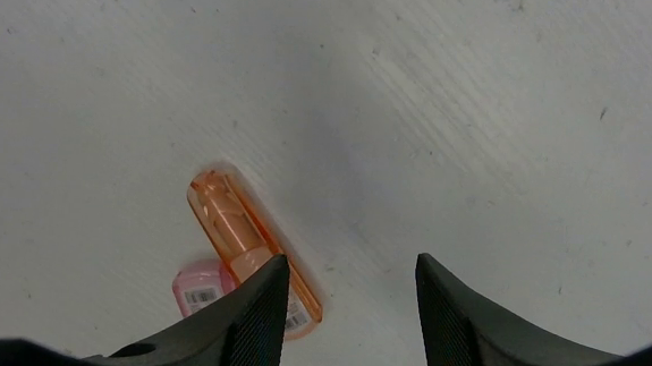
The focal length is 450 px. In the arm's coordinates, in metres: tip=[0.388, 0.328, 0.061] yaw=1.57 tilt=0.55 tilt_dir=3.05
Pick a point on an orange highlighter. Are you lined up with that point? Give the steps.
Orange highlighter: at (236, 226)
Where the gripper would land: (347, 202)
Error right in the image: about -0.046 m
Error up in the image: about -0.005 m
Image right, in the arm's axes = (cos(yaw), sin(yaw)) = (cos(1.57), sin(1.57)) = (0.001, 1.000)
Image up, in the arm's axes = (-sin(yaw), cos(yaw)) = (-1.000, 0.001)
Move = error right * image right + error up * image up = -0.046 * (0.001, 1.000) + (-0.005) * (-1.000, 0.001) = (0.005, -0.046) m
Target = tip + move = (0.388, 0.328) + (0.005, -0.046) = (0.393, 0.282) m
Distance to move = sqrt(0.005^2 + (-0.046)^2) = 0.046 m
Lined up (within 0.02 m)? 0.046 >= 0.02, so no
